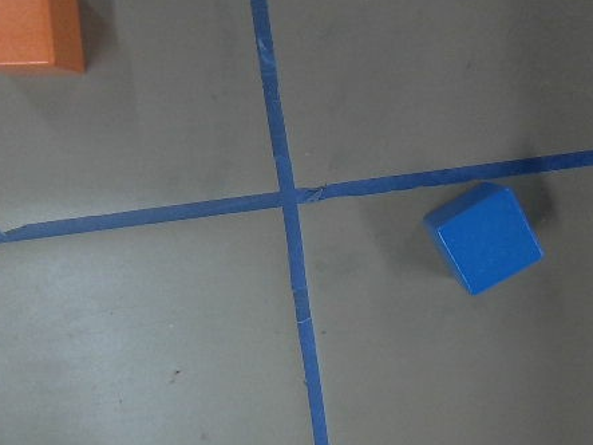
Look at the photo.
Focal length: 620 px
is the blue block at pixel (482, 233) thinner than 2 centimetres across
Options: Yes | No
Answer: No
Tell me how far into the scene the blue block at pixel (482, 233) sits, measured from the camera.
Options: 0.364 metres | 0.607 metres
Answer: 0.364 metres
